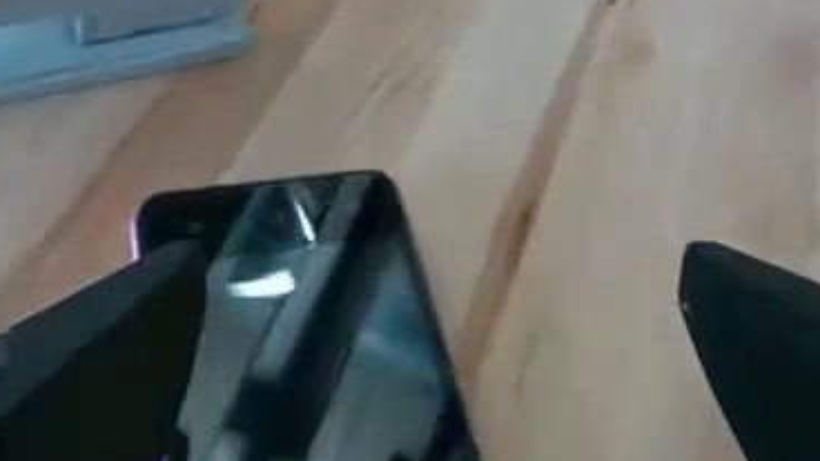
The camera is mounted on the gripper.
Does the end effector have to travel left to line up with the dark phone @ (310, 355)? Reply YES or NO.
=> YES
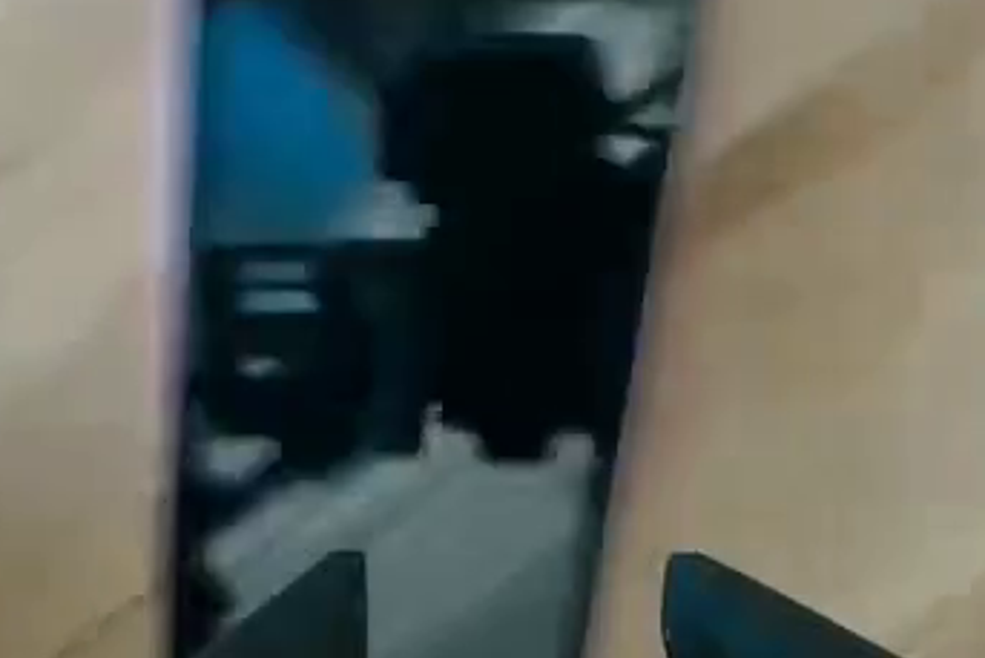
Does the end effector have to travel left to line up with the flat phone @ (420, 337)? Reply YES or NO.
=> YES
